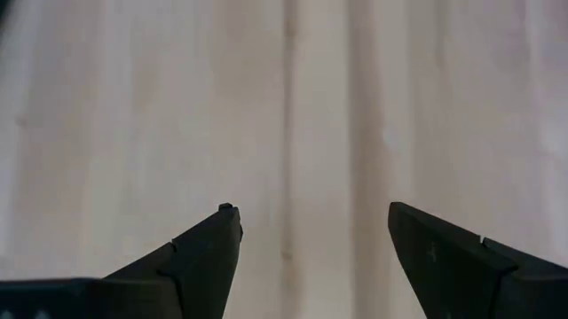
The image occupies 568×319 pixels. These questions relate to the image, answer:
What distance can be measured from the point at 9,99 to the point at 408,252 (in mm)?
281

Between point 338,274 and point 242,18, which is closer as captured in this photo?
point 338,274

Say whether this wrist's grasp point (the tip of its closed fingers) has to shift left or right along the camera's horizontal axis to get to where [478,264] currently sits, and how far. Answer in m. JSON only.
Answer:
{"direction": "right", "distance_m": 0.032}

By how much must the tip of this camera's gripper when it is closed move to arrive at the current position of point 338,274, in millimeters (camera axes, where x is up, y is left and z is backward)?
(-58, -26, -86)

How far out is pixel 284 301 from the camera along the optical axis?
0.19m

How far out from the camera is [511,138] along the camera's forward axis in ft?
0.70

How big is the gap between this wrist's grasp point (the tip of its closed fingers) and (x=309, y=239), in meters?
0.10

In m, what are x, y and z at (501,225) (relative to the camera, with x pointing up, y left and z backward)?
(-0.045, -0.154, -0.203)

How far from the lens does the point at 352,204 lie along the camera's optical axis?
0.20 m

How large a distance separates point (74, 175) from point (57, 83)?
7.2cm

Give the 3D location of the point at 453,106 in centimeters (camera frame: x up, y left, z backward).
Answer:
(4.2, -12.6, -21.5)

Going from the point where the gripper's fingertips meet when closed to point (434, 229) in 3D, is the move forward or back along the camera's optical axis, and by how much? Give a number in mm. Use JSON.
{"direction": "back", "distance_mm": 31}

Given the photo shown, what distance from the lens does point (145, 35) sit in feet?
0.72

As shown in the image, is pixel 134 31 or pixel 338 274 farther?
pixel 134 31

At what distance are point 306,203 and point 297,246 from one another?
3.0cm

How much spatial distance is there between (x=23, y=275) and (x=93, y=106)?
0.12 m

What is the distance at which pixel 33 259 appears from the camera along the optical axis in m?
0.19

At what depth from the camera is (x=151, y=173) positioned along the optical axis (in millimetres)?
204

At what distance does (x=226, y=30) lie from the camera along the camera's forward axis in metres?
0.22

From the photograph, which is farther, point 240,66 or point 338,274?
point 240,66

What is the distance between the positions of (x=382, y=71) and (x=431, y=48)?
0.147 feet

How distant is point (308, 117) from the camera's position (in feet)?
0.69

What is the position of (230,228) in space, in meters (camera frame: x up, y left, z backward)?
(-0.021, 0.018, -0.090)

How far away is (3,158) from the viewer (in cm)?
20.3

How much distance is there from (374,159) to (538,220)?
125 millimetres
